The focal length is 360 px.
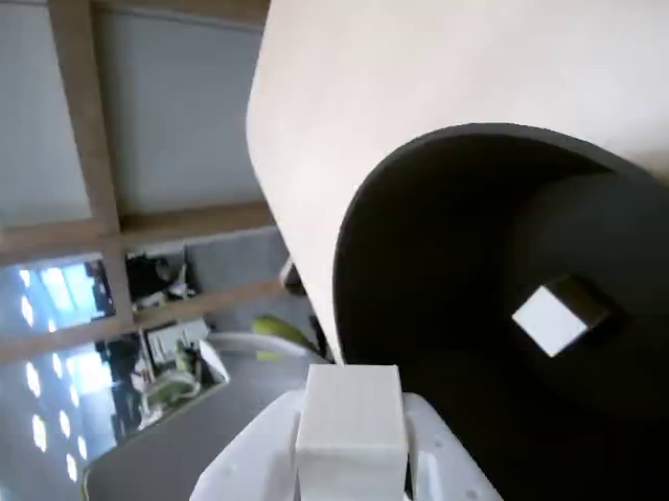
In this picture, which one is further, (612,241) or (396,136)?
(396,136)

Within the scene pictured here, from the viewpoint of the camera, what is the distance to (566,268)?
164 mm

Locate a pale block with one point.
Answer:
(350, 423)

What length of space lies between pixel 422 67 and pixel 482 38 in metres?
0.035

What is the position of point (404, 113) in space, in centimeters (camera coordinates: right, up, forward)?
(5.9, 9.6, 21.7)

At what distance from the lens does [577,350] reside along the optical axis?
165 millimetres

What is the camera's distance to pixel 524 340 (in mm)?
185

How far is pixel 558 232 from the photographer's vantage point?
164mm

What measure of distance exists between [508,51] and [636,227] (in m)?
0.093

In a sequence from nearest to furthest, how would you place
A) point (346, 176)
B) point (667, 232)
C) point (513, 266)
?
point (667, 232)
point (513, 266)
point (346, 176)

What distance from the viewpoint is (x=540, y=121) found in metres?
0.158

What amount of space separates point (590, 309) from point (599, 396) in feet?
0.138

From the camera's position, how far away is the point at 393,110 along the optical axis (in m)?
0.223

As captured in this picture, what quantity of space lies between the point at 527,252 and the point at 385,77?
0.439ft

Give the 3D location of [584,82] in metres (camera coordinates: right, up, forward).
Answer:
(0.111, 0.076, 0.142)

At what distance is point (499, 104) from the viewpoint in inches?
6.74

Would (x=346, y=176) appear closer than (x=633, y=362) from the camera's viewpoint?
No

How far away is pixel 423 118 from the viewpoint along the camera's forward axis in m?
0.206
